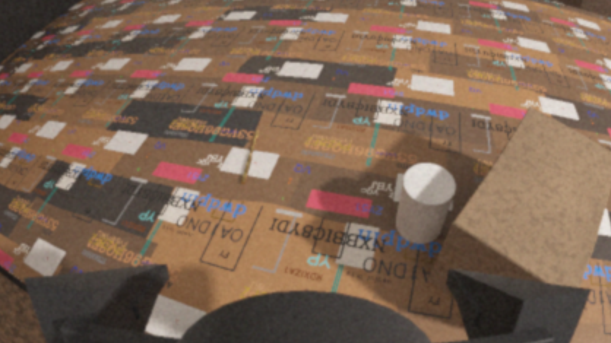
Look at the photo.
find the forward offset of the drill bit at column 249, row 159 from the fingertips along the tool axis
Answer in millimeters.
197 millimetres from the fingertips.

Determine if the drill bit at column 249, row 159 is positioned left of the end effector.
Yep.

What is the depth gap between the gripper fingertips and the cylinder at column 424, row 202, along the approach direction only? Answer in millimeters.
93 millimetres or so.

